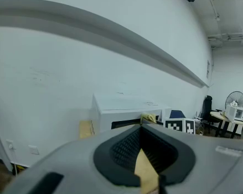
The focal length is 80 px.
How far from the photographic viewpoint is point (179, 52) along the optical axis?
78.4 cm

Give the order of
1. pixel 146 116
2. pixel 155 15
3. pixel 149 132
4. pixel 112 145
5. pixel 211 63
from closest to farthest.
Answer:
1. pixel 112 145
2. pixel 149 132
3. pixel 146 116
4. pixel 155 15
5. pixel 211 63

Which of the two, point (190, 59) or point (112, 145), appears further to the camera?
point (190, 59)

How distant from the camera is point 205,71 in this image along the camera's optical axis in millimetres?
1447

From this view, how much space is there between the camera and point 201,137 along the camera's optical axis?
56 mm

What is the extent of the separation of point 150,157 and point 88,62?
674 mm

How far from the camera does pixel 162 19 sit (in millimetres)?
570

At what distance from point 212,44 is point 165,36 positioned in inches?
122.86

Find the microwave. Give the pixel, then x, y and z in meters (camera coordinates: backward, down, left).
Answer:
(126, 109), at (-0.363, 0.055, -0.021)

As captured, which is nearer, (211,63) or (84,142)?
(84,142)

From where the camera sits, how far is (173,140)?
0.067 metres

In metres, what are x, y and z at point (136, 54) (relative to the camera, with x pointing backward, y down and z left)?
(-0.740, -0.417, -0.136)

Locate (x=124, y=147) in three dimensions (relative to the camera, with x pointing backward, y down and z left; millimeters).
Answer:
(-84, 54, -1)

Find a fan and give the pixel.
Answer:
[236,99]

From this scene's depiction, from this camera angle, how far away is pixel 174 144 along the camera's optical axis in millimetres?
60

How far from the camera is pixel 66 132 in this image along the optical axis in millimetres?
650

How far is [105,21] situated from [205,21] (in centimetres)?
265.7

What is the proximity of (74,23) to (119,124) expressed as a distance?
2.461 feet

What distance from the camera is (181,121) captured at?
18.9cm
